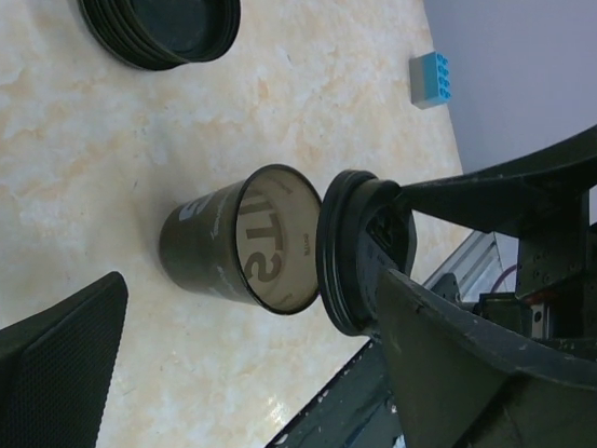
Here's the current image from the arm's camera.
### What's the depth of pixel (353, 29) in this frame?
55.3 centimetres

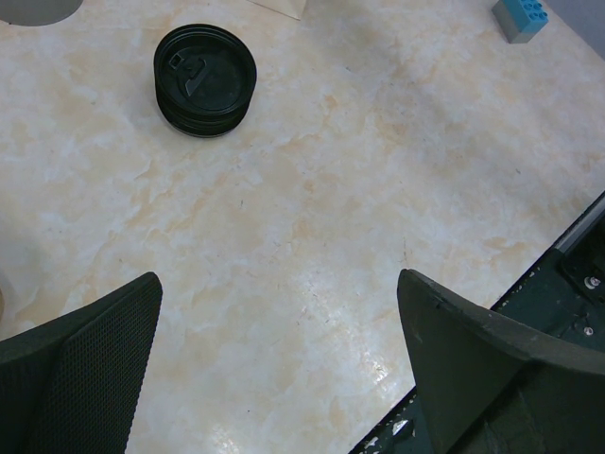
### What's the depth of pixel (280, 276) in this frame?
37.7 centimetres

